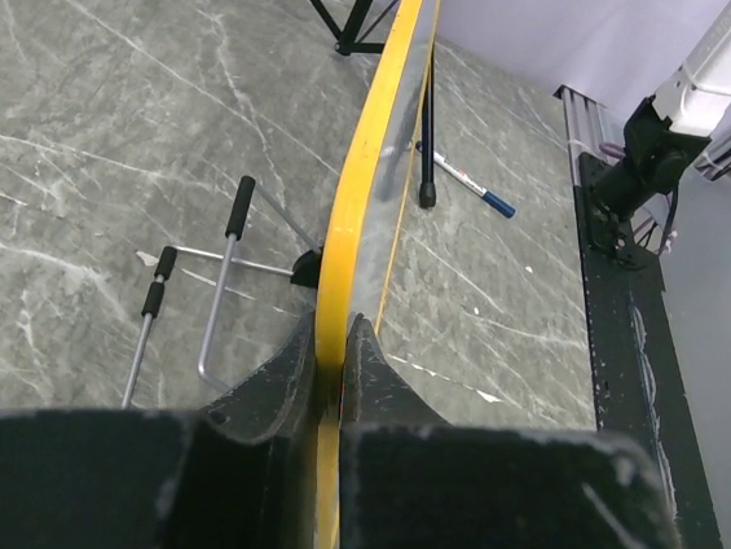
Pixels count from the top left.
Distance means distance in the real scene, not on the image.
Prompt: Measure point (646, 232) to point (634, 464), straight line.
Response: About 0.759 m.

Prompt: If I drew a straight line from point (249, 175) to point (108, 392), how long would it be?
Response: Straight line: 0.235 m.

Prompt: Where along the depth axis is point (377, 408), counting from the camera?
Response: The depth is 0.083 m.

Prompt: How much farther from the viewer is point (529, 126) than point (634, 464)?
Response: Approximately 0.716 m.

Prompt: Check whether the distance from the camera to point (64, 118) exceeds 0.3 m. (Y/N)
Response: Y.

